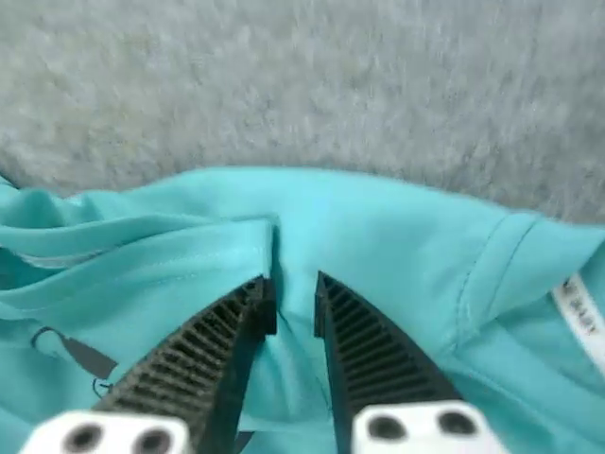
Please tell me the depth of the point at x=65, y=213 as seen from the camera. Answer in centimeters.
15.2 cm
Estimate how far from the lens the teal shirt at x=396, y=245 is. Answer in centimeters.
13.7 cm
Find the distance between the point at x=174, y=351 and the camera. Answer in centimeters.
9.5 cm
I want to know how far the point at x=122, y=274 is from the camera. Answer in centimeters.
14.5 cm
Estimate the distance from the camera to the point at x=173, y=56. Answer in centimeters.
17.6 cm
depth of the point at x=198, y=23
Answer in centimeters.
17.4 cm
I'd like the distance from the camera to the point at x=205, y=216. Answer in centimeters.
14.7 cm
